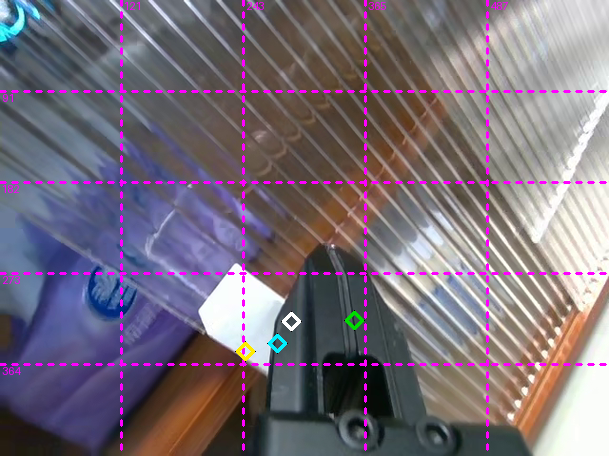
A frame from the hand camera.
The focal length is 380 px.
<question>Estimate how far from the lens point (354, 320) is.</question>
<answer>Looks like 7 centimetres.</answer>
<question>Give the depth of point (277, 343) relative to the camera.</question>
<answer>Somewhere near 7 centimetres.</answer>
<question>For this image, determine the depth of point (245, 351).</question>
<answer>It's roughly 9 centimetres from the lens.</answer>
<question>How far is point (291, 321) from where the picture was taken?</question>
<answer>Close to 7 centimetres.</answer>
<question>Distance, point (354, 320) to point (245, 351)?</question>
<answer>I'd say 3 centimetres.</answer>
